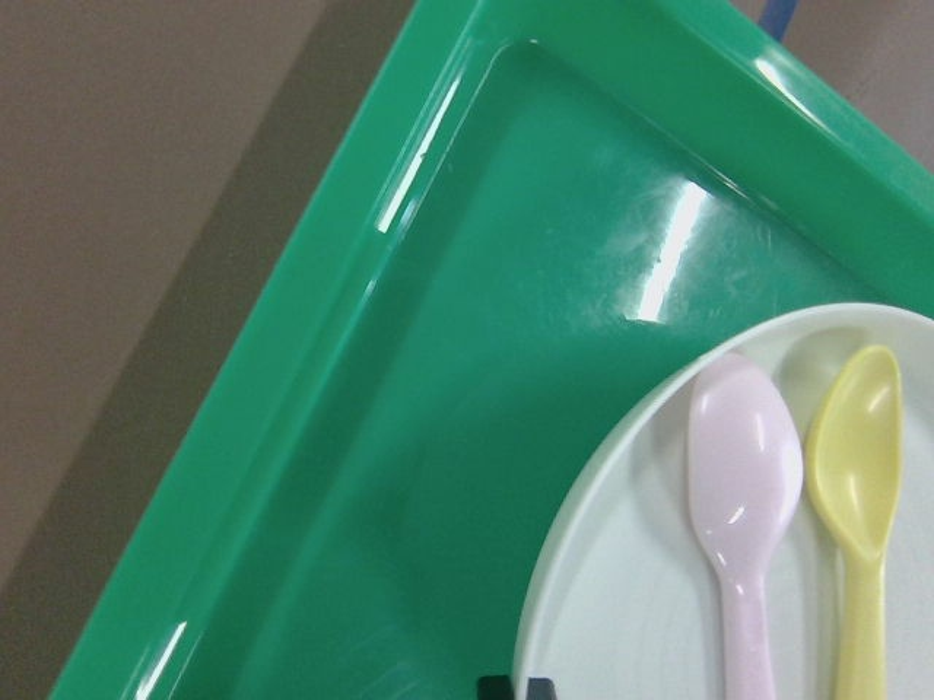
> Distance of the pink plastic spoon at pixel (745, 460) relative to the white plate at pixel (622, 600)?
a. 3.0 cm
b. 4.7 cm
b
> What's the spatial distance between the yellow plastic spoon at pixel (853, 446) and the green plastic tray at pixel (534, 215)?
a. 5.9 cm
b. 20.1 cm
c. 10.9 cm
c
